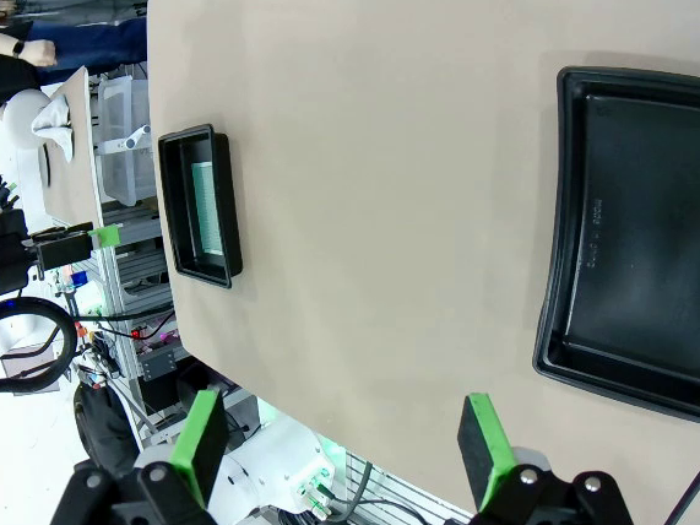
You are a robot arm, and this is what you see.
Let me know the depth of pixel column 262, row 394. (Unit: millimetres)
565
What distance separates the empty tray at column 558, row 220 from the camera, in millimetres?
232
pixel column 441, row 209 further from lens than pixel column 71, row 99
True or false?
False
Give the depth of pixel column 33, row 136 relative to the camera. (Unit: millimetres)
1365
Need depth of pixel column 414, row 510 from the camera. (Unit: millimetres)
625
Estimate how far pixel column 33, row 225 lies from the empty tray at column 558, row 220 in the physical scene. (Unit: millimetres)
2864
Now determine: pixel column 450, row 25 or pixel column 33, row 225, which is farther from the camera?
pixel column 33, row 225
